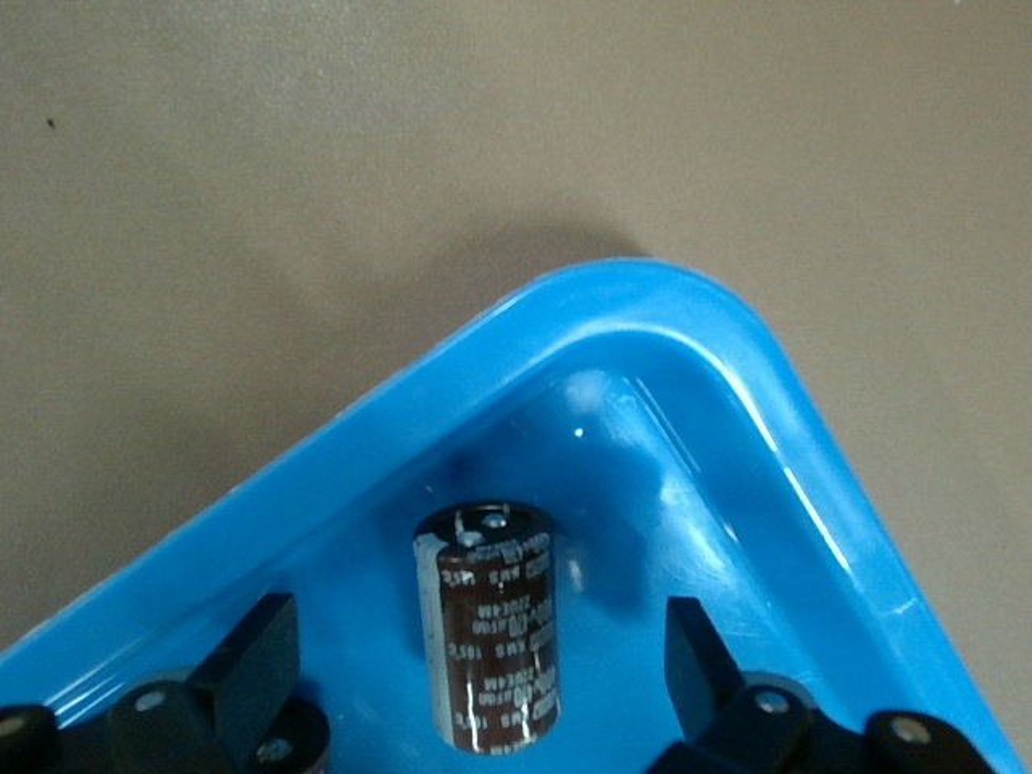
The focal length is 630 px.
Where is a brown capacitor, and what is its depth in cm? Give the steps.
Position in the image: (492, 647)
Edge pixels: (423, 631), (555, 626)
Size in pixels = √((555 − 423)² + (631 − 626)²) = 132 px
Real size ≈ 2.8 cm
Distance from the camera = focal length × real size ÷ size in pixels = 630 × 2.8 ÷ 132 = 13.4 cm
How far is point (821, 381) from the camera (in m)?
0.153
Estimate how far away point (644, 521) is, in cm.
15.4
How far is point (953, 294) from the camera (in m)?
0.151
